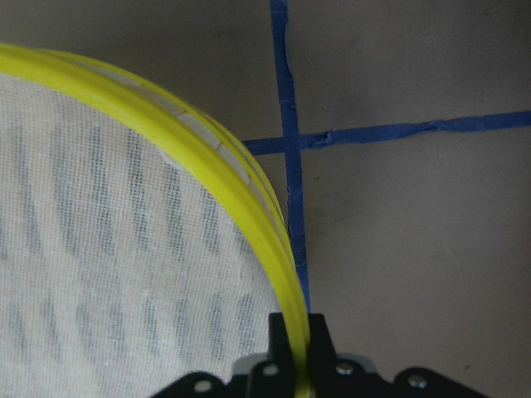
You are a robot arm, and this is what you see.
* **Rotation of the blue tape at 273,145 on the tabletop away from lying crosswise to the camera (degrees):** 0
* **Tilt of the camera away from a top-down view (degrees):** 16
